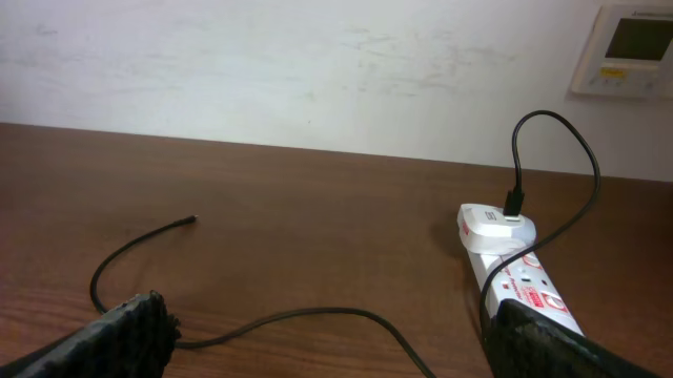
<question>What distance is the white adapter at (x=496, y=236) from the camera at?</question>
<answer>Approximately 341 millimetres.</answer>
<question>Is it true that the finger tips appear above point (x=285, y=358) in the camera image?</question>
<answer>Yes.</answer>
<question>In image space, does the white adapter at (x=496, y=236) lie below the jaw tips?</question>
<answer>No.</answer>
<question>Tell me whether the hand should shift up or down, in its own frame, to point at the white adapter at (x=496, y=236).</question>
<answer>Down.</answer>
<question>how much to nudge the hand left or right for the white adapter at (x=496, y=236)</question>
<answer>Right by 162 millimetres.</answer>
